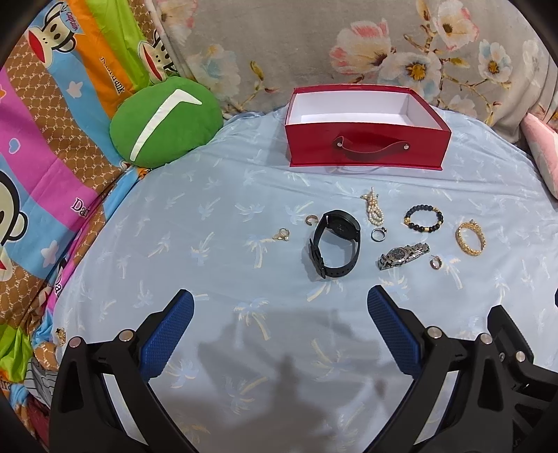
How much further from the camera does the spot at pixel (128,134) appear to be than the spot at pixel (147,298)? About 20.4 cm
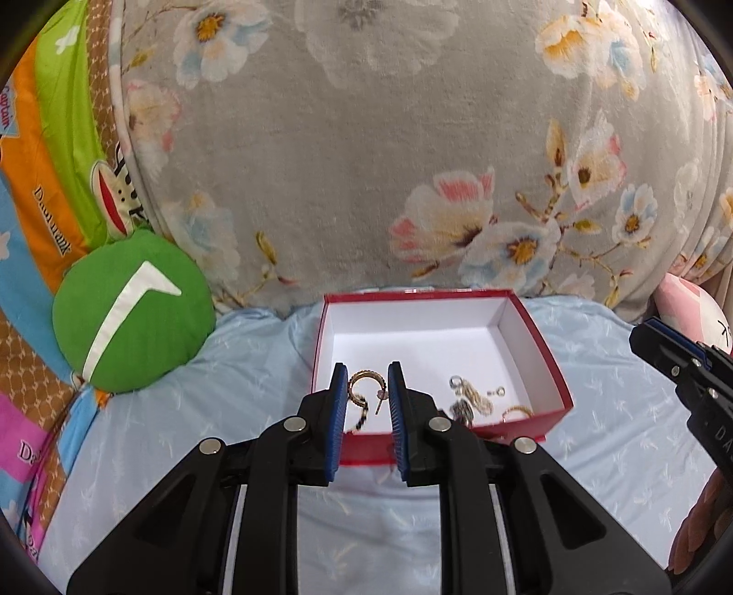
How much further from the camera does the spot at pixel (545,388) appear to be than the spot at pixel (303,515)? About 8.6 cm
